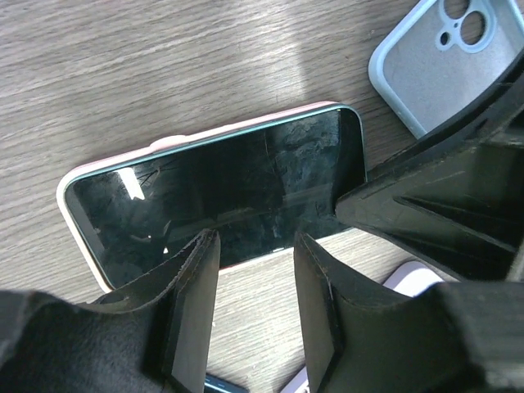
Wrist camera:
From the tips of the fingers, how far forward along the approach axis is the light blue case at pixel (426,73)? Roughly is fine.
Around 8 centimetres to go.
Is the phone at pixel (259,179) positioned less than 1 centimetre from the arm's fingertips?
no
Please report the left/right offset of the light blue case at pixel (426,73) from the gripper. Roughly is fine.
It's 9 centimetres right.
